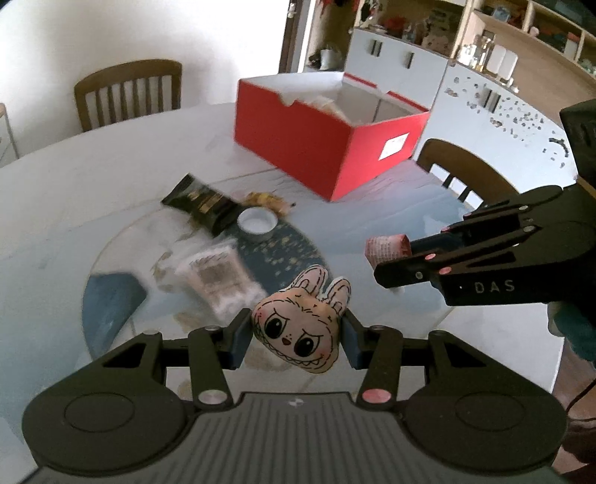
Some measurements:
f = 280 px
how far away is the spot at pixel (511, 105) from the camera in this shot 1178 millimetres, roughly.
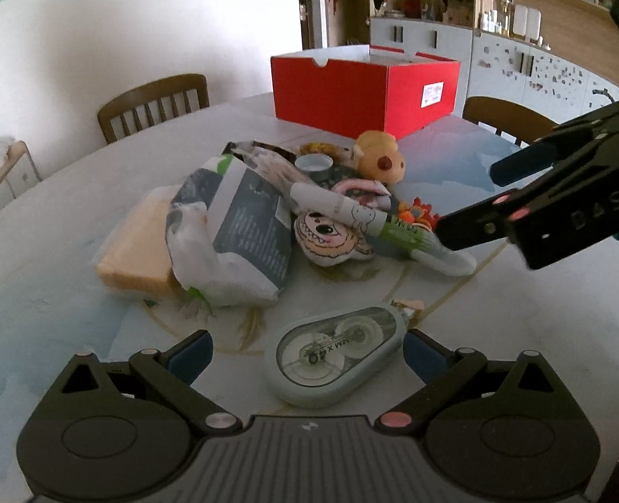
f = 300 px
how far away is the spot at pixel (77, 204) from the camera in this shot 322 millimetres, roughly.
